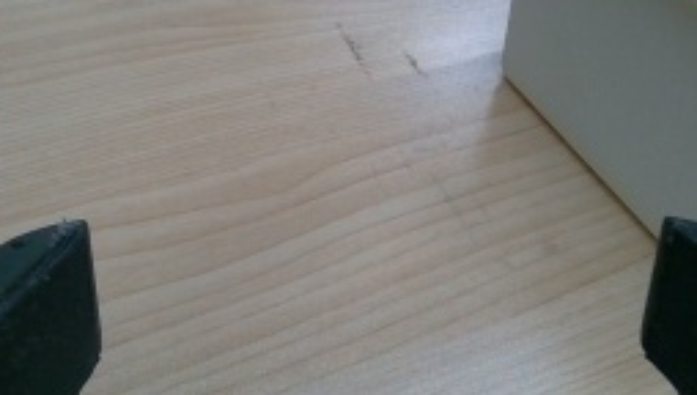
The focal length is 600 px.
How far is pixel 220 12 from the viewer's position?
278 mm

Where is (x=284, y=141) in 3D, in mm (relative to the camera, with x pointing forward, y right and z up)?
(223, -25, 21)

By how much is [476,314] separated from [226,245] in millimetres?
80

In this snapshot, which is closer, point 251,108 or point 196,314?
point 196,314

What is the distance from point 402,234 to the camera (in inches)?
7.76

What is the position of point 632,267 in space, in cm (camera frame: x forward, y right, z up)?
(19.2, 8.8, -2.2)

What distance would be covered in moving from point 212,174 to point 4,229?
0.235 feet

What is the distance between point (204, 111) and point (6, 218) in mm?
82

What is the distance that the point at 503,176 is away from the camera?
21.6 centimetres

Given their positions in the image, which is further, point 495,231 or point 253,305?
point 495,231

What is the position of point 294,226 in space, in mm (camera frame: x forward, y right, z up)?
(197, -18, -10)

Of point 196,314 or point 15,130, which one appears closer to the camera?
point 196,314

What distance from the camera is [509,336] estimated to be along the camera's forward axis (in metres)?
0.175

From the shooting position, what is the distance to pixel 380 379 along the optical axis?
0.538 feet

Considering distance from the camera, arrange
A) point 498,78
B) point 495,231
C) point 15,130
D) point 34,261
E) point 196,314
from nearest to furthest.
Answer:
point 34,261
point 196,314
point 495,231
point 15,130
point 498,78

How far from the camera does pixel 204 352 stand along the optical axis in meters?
0.166

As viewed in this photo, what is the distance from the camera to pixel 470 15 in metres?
0.283

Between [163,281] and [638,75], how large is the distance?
0.508 feet

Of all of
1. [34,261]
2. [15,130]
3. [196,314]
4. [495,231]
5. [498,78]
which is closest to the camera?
[34,261]

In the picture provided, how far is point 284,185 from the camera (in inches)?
8.23

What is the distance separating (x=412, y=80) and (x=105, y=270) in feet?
0.466

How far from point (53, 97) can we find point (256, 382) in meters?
0.150

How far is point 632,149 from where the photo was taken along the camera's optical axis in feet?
0.638
